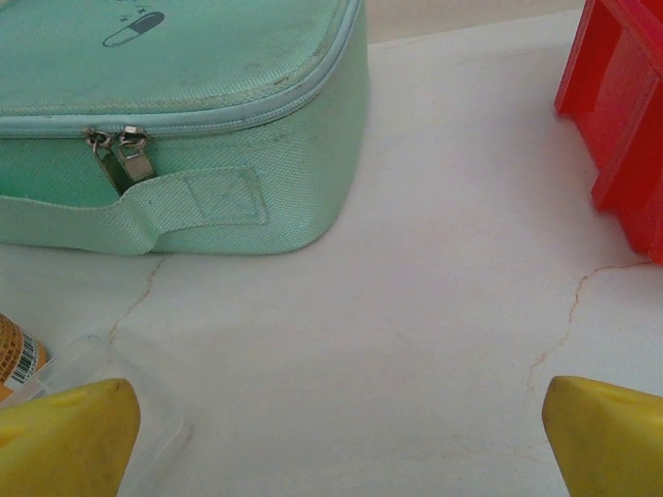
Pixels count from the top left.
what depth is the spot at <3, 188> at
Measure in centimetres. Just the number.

20.5

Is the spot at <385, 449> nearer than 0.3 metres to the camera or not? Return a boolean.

True

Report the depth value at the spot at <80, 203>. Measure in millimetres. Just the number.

200

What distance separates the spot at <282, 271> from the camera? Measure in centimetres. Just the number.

21.0

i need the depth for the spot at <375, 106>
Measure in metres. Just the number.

0.308

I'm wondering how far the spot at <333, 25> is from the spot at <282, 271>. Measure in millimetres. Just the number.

123

